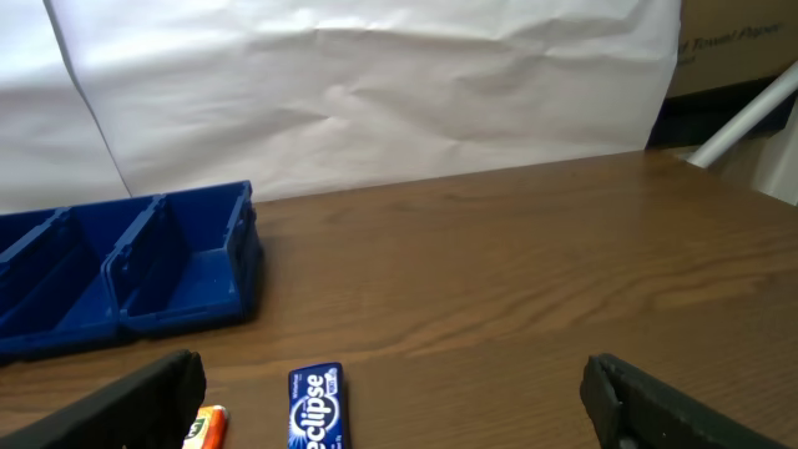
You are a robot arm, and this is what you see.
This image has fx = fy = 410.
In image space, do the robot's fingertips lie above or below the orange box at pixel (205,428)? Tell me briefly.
The robot's fingertips appear above the orange box at pixel (205,428) in the photo.
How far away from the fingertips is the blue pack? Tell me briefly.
Straight-line range from the fingertips to the blue pack: 19.6cm.
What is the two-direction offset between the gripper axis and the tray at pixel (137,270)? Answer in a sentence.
To center the tray at pixel (137,270) on the tool axis, the gripper moves 23.8cm left and 13.3cm down.
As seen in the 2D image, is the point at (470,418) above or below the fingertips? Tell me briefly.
The point at (470,418) appears below the fingertips in the 2D image.
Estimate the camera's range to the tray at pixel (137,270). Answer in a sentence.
The camera is separated from the tray by 36.7cm.
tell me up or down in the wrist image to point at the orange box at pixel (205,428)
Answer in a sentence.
From the wrist cam's viewpoint, getting the tool on the orange box means going down.
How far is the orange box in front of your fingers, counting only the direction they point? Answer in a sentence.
To be level with the orange box, the gripper must still advance 9.6cm.
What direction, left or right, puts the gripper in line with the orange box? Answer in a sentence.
In this image, the orange box sits on the gripper's left.
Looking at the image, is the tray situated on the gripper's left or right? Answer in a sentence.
Relative to the end effector, the tray falls on the left.
